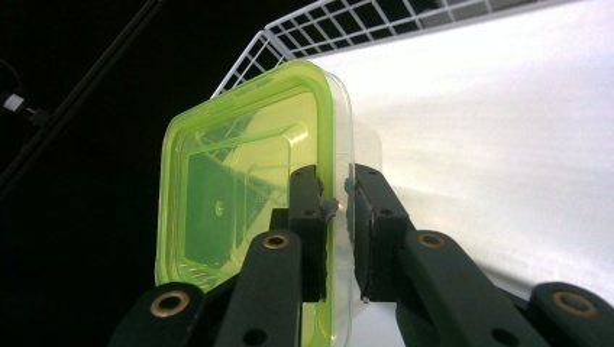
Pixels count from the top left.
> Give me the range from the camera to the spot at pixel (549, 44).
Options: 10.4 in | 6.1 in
6.1 in
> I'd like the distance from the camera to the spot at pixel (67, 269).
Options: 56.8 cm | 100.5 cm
100.5 cm
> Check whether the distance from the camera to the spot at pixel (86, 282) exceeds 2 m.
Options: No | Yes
No
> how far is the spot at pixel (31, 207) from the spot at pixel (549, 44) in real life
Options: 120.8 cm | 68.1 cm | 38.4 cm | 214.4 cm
120.8 cm
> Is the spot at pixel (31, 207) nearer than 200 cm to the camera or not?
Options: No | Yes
Yes
